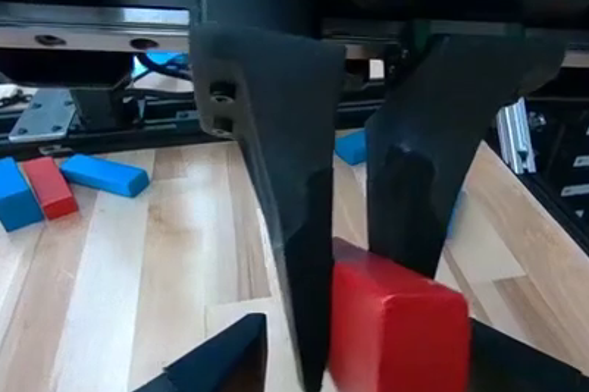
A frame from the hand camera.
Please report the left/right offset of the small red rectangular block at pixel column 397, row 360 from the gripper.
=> 0.1 inches to the right.
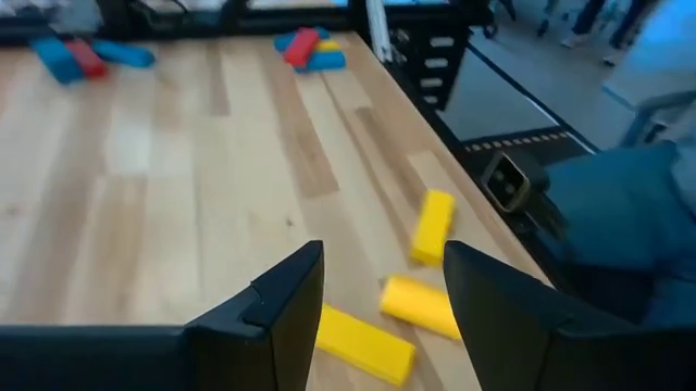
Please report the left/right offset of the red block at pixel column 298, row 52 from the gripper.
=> 3.3 inches to the left.
